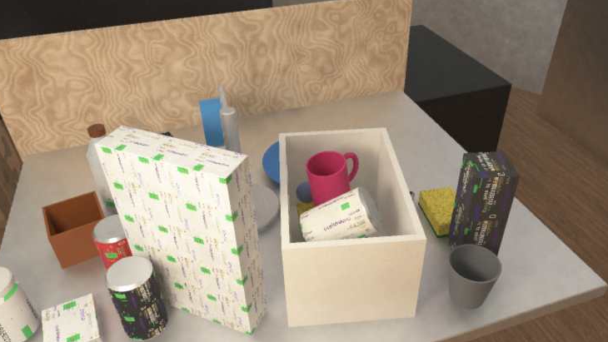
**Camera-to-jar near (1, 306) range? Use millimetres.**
704 mm.

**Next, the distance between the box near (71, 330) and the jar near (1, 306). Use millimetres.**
99 mm.

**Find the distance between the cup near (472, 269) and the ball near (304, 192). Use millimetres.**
316 mm.

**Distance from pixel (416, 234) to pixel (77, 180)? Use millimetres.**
783 mm.

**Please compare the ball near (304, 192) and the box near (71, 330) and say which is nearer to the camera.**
The box.

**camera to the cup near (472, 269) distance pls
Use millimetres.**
797 mm.

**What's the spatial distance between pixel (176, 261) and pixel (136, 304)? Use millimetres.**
78 mm.

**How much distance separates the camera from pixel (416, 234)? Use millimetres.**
672 mm.

